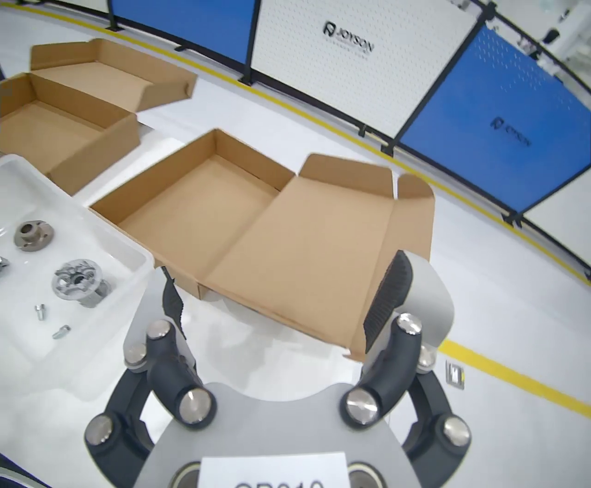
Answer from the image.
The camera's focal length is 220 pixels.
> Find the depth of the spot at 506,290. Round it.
1.5 meters.
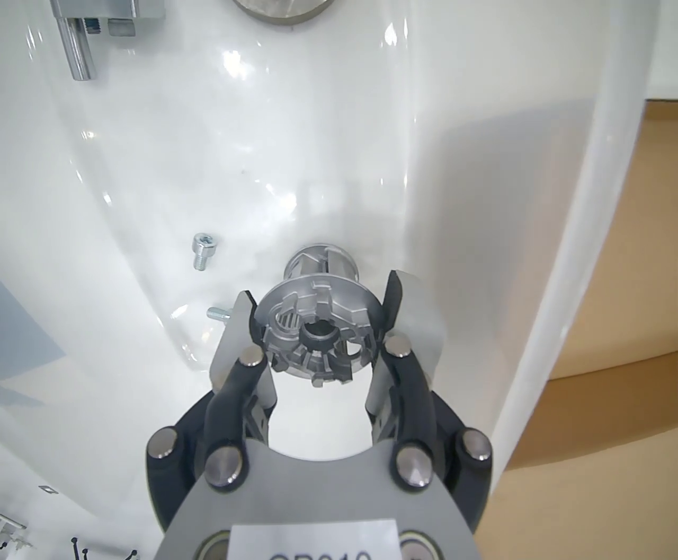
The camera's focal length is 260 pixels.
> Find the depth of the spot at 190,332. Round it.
0.2 meters.
